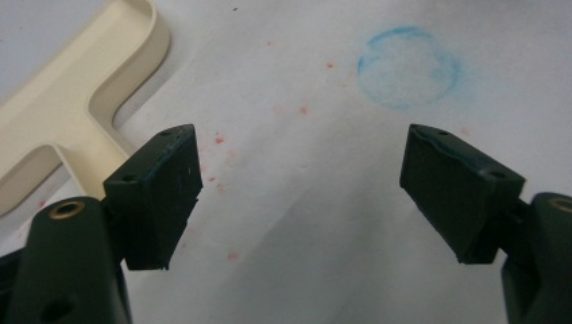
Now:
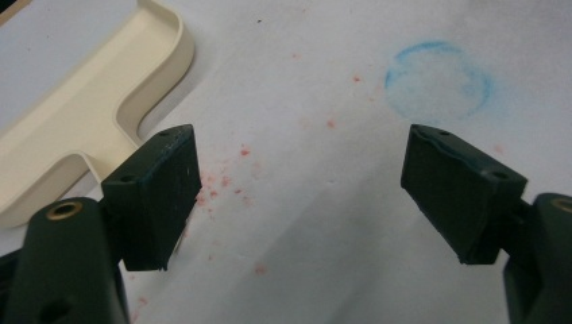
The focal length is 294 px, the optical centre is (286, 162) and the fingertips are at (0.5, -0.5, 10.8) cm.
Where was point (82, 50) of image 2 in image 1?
[56, 42]
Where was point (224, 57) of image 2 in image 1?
[200, 46]
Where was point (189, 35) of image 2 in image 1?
[164, 24]
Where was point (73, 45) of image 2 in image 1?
[46, 36]
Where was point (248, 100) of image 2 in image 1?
[224, 88]
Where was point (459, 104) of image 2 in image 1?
[428, 88]
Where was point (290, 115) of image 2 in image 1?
[264, 102]
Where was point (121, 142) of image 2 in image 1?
[95, 133]
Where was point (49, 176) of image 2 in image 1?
[19, 168]
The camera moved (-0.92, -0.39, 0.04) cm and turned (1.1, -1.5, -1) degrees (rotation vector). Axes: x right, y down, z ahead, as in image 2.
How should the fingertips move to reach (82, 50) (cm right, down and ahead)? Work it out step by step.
In image 1: (56, 42)
Lens distortion: small, but the point shifts too little to triangulate reliably
Depth by eye ≈ 24.0 cm
Right of the camera ≈ -16.8 cm
Down from the camera ≈ -9.2 cm
Offset = (right, down, depth) − fingertips = (-16.8, -9.2, 24.0) − (0.5, -0.5, 10.8) = (-17.3, -8.7, 13.2) cm
Between the fingers? no
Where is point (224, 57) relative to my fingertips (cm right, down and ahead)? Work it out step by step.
In image 1: (200, 46)
Lens distortion: small, but the point shifts too little to triangulate reliably
Depth by eye ≈ 18.8 cm
Right of the camera = (x − centre x) × depth / focal length = (224 − 286) × 18.8 / 294 = -4.0 cm
Down from the camera = (y − centre y) × depth / focal length = (57 − 162) × 18.8 / 294 = -6.7 cm
Offset = (right, down, depth) − fingertips = (-4.0, -6.7, 18.8) − (0.5, -0.5, 10.8) = (-4.5, -6.2, 8.0) cm
Between the fingers? no
